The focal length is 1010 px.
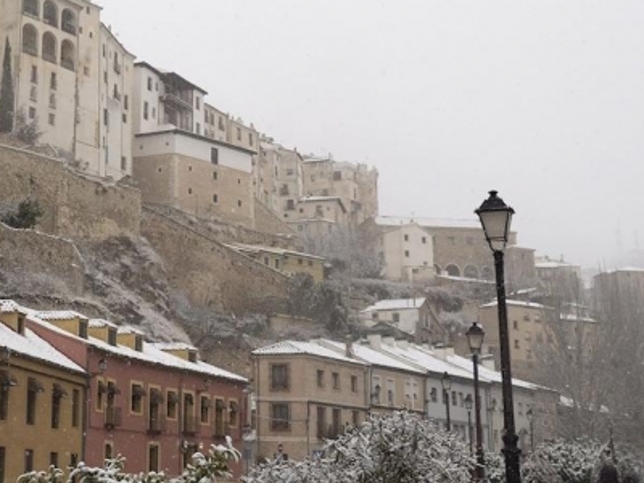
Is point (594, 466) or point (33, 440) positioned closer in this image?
point (33, 440)

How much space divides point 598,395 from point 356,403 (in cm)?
1234

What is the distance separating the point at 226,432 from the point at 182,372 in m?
4.04

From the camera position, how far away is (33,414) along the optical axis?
30.1m

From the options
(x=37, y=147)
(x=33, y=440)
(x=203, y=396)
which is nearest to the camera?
(x=33, y=440)

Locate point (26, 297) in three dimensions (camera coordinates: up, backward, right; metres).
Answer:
(-3.19, -56.21, -16.90)

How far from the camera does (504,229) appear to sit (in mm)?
12951

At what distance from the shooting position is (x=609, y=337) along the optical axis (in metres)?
55.8

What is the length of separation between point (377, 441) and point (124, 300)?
54449mm

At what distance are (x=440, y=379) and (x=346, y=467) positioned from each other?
51.1 meters

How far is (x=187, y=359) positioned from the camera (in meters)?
42.7

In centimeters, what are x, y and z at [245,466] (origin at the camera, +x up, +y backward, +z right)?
(-1092, -4868, -372)

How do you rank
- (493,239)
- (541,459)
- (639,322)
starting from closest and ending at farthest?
(493,239), (541,459), (639,322)

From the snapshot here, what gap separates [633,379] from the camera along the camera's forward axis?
53.9 meters

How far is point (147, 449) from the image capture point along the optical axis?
37.3 meters

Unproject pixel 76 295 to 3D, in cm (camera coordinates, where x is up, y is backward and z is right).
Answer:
(-334, -6100, -1516)

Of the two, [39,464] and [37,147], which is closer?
[39,464]

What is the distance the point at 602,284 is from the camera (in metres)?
62.9

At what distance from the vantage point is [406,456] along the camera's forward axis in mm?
11668

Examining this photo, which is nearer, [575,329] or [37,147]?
[575,329]

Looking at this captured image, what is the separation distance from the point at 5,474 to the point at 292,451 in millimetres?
23480

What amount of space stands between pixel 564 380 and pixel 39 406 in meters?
33.3

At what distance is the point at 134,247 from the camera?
7309cm
